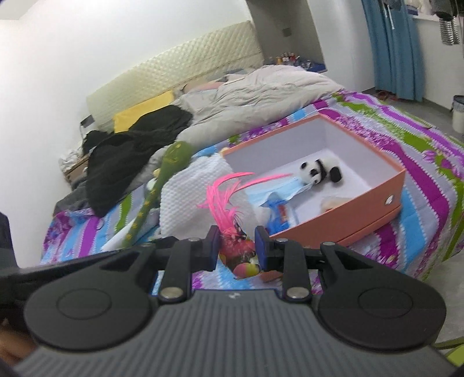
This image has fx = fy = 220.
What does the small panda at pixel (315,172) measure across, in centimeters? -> Probably around 5.5 cm.
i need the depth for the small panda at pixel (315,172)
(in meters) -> Roughly 0.490 m from the viewpoint.
